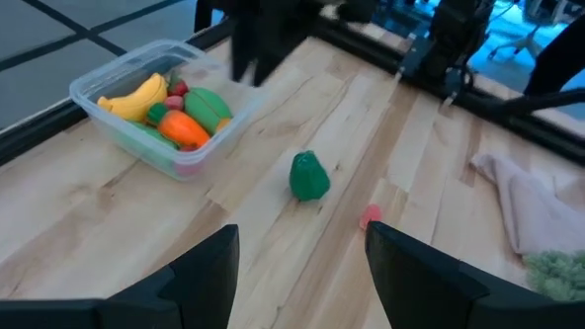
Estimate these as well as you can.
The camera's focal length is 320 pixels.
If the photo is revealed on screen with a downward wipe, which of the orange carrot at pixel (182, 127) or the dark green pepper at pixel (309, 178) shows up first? the orange carrot
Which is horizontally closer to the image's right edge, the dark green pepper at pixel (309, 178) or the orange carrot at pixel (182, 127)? the dark green pepper
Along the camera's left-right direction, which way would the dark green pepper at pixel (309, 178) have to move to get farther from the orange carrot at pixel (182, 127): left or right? right
